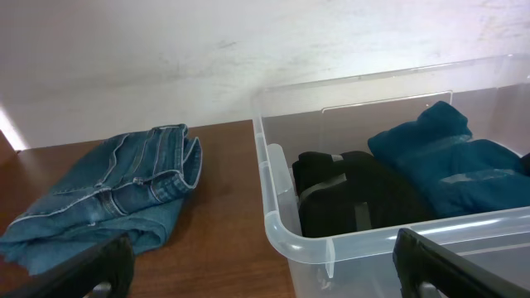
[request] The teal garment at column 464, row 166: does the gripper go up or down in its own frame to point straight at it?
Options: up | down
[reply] down
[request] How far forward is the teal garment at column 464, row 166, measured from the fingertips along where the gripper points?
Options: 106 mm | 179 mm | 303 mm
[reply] 179 mm
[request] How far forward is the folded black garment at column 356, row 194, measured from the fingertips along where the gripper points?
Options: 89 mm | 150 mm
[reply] 150 mm
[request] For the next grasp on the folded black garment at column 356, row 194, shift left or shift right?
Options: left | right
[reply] right
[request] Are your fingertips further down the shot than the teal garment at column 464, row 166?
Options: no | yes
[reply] yes
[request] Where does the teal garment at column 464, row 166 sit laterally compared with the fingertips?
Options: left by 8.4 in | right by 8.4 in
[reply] right by 8.4 in
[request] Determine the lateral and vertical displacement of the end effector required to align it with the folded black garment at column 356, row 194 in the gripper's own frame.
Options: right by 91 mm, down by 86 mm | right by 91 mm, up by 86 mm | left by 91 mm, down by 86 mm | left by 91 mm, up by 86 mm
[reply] right by 91 mm, down by 86 mm
